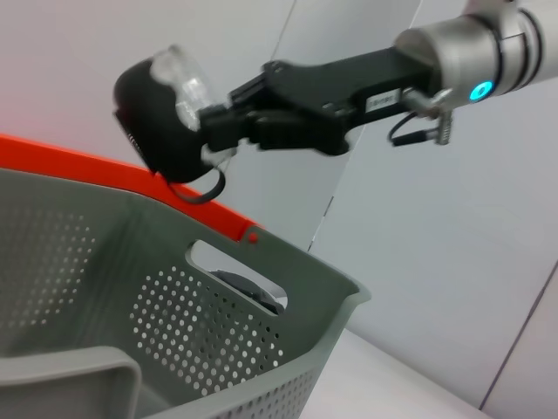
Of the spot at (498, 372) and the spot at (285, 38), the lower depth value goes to the spot at (285, 38).
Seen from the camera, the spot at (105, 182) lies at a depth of 46.9 cm.
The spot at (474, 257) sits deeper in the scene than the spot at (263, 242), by 41.8 cm.
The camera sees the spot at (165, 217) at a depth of 50.5 cm.
